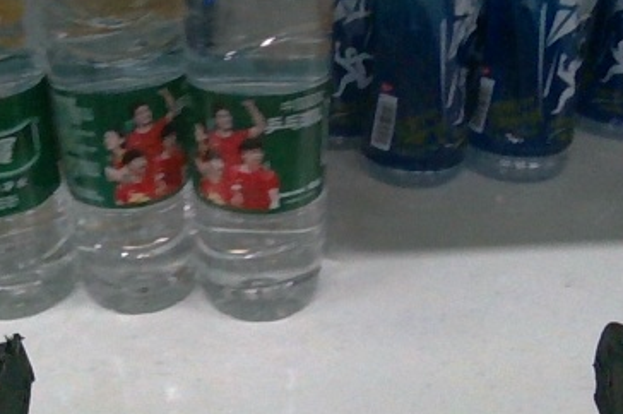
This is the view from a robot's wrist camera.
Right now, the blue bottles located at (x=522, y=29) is 38 cm from the gripper tips.
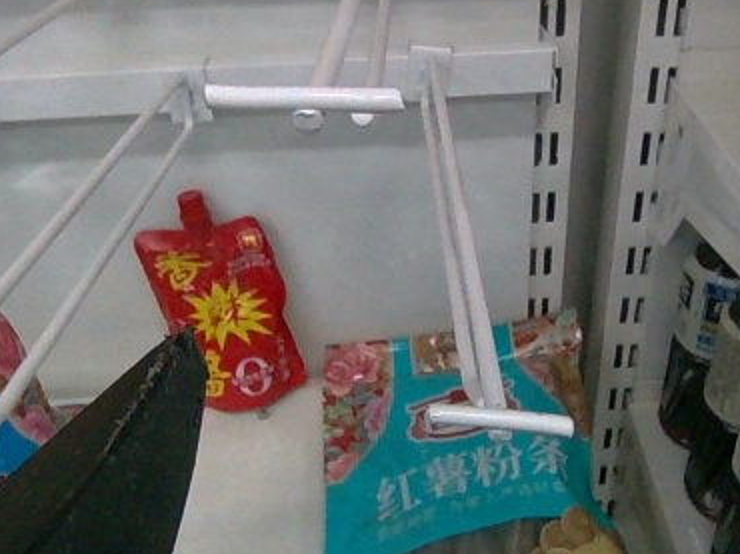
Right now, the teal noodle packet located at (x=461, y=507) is 42 cm from the gripper tips.
